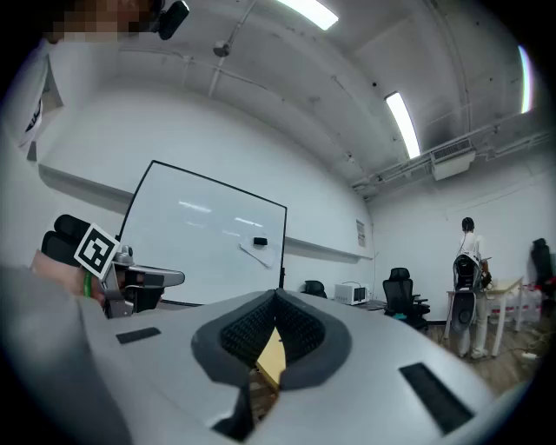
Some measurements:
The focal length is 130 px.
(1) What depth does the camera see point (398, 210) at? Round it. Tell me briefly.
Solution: Roughly 2.4 m.
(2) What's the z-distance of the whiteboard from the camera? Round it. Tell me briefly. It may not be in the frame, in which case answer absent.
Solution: I'd estimate 0.8 m.
